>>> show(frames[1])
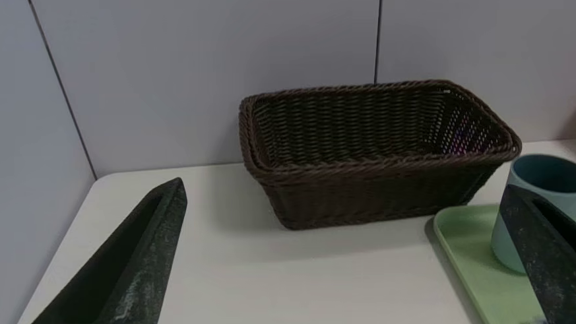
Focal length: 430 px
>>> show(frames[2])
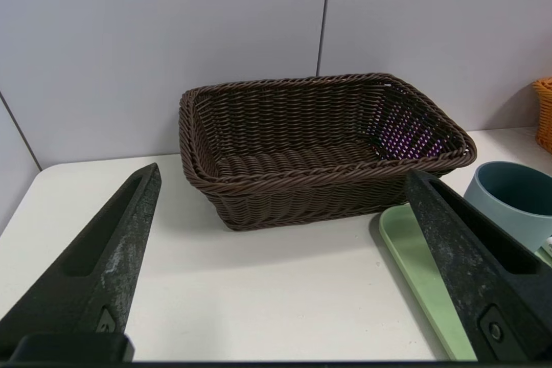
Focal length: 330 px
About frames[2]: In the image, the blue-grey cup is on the right.
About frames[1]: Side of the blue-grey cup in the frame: right.
